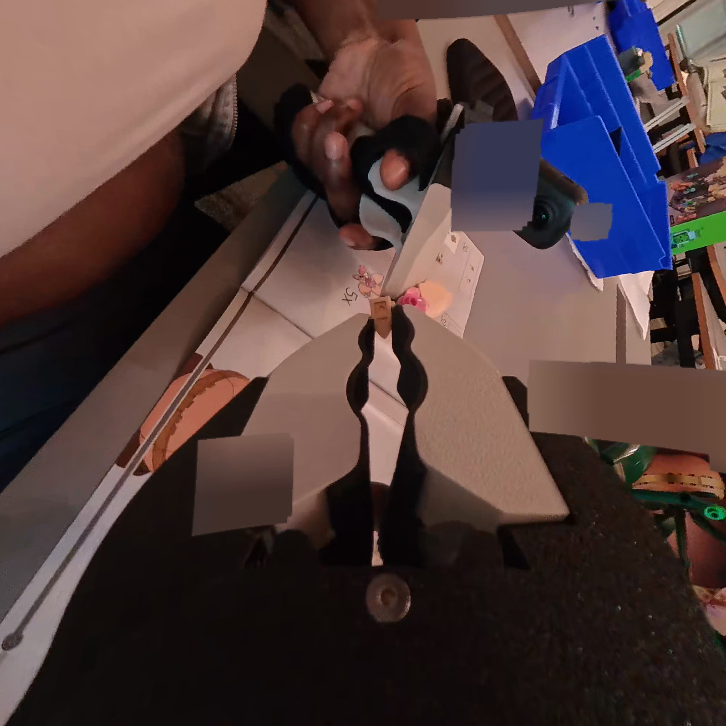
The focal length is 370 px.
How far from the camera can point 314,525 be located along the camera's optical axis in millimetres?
70

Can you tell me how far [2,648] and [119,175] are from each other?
188 mm

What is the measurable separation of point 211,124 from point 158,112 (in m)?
0.149

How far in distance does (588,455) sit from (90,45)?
16.9 cm

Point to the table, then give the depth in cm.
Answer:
(545, 286), 46.1 cm

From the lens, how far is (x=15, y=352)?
179 millimetres

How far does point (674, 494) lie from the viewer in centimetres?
22.2

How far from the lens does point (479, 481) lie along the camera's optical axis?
69 mm

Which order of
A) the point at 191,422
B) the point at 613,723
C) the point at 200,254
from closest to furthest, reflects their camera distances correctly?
the point at 613,723
the point at 191,422
the point at 200,254

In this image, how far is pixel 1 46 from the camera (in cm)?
9.2

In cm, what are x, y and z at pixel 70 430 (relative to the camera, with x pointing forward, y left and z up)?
(15.5, 11.3, -2.5)

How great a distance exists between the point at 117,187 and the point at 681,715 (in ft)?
0.783

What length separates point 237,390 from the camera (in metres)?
0.196

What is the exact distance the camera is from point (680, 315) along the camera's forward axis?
1858mm

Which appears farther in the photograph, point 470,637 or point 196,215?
point 196,215

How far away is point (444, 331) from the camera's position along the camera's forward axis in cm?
11.1

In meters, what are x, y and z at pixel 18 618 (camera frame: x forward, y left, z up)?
(0.140, 0.116, -0.086)

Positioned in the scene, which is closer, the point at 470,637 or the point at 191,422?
the point at 470,637
